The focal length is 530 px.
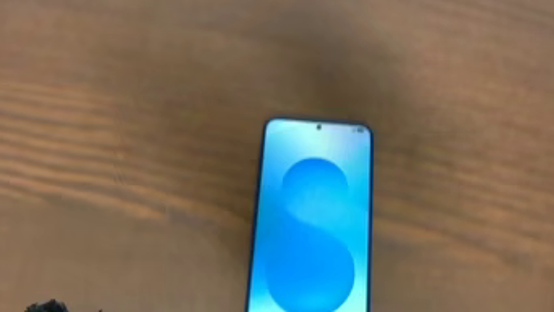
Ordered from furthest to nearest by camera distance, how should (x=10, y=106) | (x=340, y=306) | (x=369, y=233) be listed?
(x=10, y=106) > (x=369, y=233) > (x=340, y=306)

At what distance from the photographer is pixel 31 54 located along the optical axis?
383mm

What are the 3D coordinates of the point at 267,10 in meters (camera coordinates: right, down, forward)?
(-0.006, -0.109, 0.400)

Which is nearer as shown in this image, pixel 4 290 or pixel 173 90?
pixel 4 290

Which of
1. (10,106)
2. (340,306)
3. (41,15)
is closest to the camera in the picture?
(340,306)

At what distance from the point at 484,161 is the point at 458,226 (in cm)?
5.2

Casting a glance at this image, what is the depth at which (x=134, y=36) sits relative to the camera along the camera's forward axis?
1.280 feet

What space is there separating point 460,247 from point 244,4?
0.235m

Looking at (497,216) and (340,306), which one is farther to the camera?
(497,216)

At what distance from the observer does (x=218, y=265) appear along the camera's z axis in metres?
0.331

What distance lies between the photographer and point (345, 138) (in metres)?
0.354

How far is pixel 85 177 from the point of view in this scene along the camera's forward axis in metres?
0.351

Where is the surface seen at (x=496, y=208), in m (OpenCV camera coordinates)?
(0.150, 0.036, 0.346)

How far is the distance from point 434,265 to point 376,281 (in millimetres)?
40

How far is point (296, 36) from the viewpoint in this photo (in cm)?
39.2

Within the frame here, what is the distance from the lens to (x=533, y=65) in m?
0.387

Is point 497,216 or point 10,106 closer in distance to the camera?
point 497,216

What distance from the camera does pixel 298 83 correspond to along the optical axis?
14.90 inches

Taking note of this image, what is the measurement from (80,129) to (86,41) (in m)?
0.068

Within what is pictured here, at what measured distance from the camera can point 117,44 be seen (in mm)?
387

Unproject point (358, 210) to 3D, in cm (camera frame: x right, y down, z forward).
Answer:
(5.3, 3.5, 33.8)

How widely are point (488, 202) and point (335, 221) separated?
0.108 meters

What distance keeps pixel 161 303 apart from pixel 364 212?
13.7 cm
